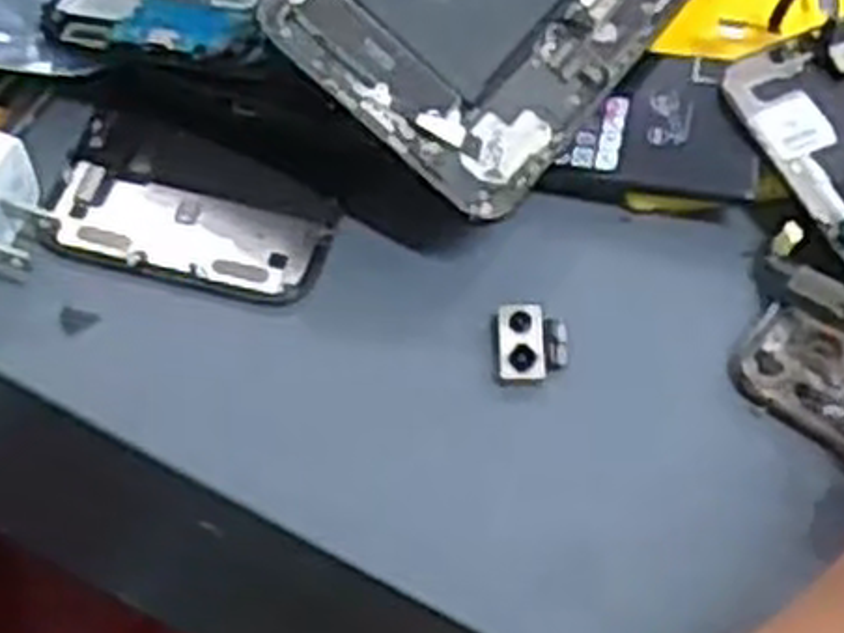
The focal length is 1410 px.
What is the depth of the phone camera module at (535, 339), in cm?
34.1
